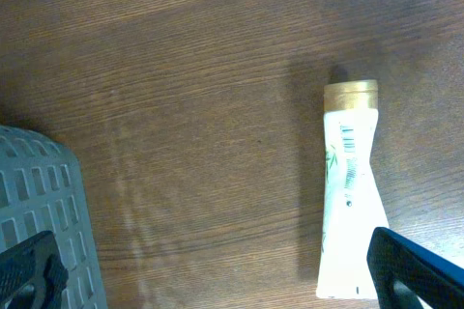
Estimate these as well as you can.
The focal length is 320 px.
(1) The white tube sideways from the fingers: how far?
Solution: right by 13.2 cm
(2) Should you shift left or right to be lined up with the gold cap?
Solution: right
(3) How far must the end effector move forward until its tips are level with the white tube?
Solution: 16.3 cm
